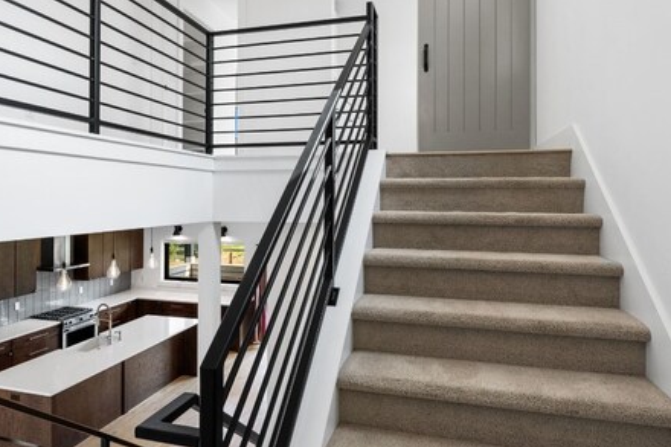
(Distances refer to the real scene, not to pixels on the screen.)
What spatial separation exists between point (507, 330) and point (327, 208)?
78cm

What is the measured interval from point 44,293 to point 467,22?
242 inches

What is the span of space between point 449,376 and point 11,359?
5.64m

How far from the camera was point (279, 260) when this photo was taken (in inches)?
52.3

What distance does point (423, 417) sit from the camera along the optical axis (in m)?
1.58

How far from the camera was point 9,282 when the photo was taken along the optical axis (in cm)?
567

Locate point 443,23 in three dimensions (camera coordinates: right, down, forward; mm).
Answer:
(914, -1716, 4206)

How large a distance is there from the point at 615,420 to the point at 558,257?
821mm

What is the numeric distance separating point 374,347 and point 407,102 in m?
5.07

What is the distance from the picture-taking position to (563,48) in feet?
10.3

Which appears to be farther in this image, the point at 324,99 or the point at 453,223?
the point at 324,99

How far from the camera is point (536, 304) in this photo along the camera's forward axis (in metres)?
1.97

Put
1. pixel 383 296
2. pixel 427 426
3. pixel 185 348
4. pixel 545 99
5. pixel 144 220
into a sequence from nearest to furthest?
1. pixel 427 426
2. pixel 383 296
3. pixel 144 220
4. pixel 545 99
5. pixel 185 348

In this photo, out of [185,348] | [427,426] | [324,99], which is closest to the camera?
[427,426]

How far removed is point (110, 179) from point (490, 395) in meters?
1.89

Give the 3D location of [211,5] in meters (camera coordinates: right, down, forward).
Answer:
(-1.70, -2.96, 6.47)

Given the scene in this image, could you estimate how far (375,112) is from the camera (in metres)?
3.02

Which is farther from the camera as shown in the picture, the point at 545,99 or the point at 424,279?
the point at 545,99

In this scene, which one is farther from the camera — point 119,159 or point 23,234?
point 119,159

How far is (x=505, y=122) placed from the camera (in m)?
4.06

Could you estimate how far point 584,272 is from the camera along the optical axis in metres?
1.93

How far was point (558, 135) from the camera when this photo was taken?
317 cm

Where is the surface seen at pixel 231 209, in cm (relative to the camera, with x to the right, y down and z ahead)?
(-73, -10, 334)
